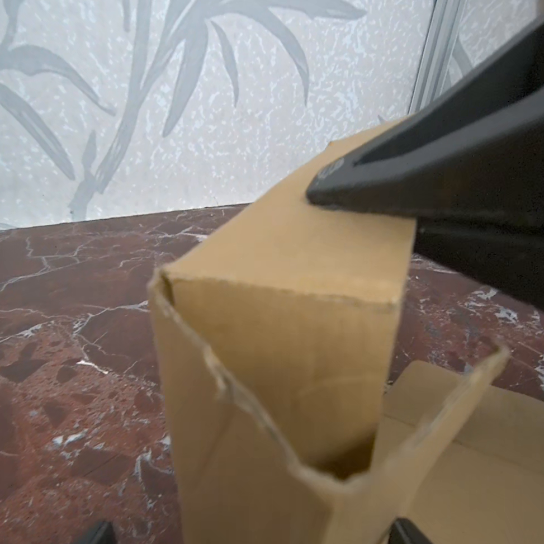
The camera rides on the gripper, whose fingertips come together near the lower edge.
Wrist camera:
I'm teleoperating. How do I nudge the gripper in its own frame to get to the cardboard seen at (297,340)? Roughly 0.3 inches to the right, 2.1 inches up and 0.1 inches forward.
